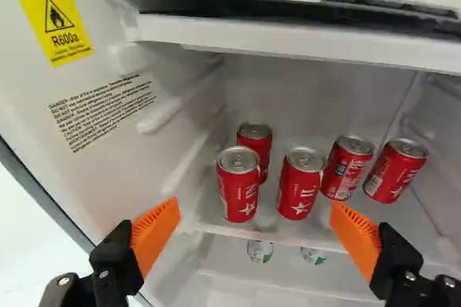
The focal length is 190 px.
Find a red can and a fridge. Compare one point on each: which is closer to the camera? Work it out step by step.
Red can: at (402, 157), depth ≈ 27.3 cm
Fridge: at (321, 51), depth ≈ 12.9 cm
Compare the depths: 12.9 < 27.3
Closer to the camera: fridge
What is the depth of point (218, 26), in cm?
12.7
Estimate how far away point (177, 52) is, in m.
0.21
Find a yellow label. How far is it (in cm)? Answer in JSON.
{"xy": [51, 11], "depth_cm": 9.2}
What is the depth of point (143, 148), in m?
0.18
